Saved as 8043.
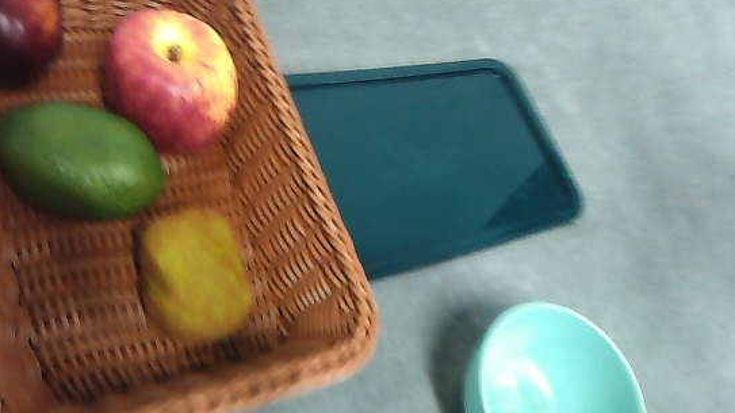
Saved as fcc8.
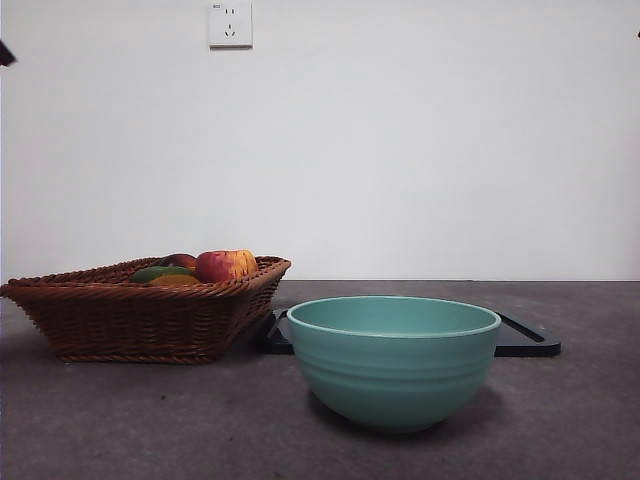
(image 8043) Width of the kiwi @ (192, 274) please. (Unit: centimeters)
Approximately 5.3cm
